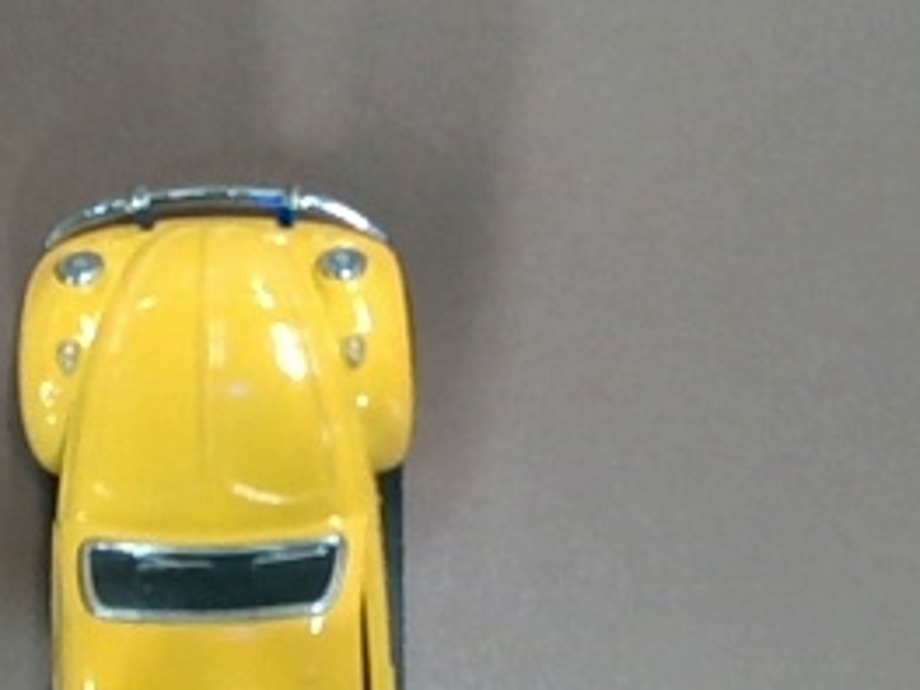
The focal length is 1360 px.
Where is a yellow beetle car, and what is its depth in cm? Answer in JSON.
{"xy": [215, 334], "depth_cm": 14.5}
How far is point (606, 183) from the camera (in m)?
0.17
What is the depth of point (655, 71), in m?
0.17
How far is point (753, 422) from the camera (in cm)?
17.7
